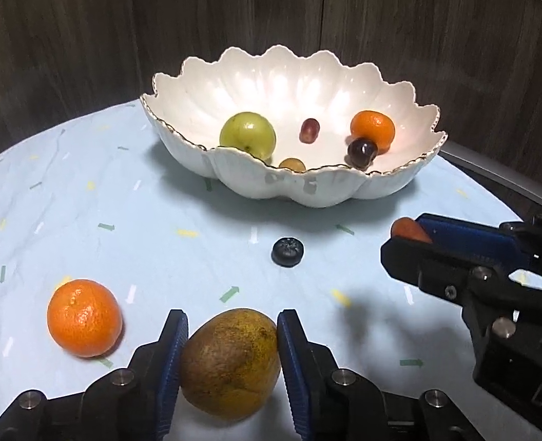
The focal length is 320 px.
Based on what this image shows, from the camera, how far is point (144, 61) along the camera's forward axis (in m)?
0.580

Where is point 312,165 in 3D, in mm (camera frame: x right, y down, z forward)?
(38, -51, 285)

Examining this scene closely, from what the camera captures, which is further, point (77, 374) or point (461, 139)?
point (461, 139)

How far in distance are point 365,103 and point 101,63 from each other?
48.1cm

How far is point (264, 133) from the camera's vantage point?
0.833 feet

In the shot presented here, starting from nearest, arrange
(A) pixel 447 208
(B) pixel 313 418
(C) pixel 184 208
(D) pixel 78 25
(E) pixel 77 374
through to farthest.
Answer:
(B) pixel 313 418
(E) pixel 77 374
(C) pixel 184 208
(A) pixel 447 208
(D) pixel 78 25

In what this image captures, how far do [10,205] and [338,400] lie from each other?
0.320m

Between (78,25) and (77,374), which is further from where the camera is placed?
(78,25)

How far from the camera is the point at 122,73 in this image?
551 millimetres

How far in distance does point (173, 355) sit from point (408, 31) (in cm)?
50.7

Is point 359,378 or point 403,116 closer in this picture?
point 359,378

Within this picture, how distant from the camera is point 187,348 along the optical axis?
0.099m

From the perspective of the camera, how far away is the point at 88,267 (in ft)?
0.636

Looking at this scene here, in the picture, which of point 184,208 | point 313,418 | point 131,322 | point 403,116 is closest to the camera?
point 313,418

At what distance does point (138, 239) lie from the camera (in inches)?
8.58

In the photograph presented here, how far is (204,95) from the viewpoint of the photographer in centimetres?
33.6

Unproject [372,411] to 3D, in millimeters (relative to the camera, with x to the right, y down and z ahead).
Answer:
(26, 45, 64)

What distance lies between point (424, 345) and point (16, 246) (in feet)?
1.029

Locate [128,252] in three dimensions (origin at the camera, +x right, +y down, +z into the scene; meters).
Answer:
(-0.102, 0.022, 0.208)

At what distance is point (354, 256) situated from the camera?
0.726ft

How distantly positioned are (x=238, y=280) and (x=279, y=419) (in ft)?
0.302

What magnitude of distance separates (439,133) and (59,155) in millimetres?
384

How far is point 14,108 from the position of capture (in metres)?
0.343
